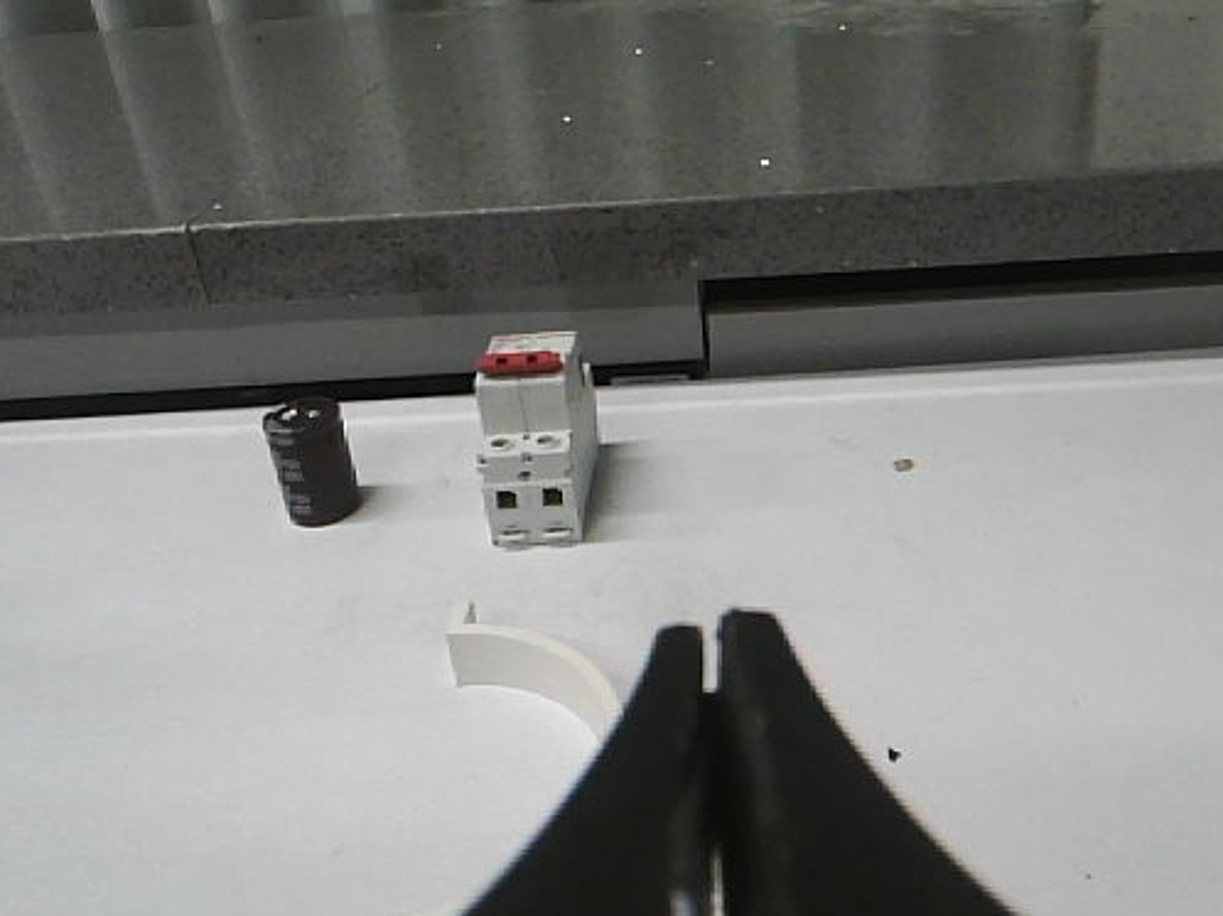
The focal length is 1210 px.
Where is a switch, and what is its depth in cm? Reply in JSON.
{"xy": [531, 450], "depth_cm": 45.8}
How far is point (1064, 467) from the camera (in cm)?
49.8
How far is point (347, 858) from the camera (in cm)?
34.3
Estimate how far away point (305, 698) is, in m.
0.406
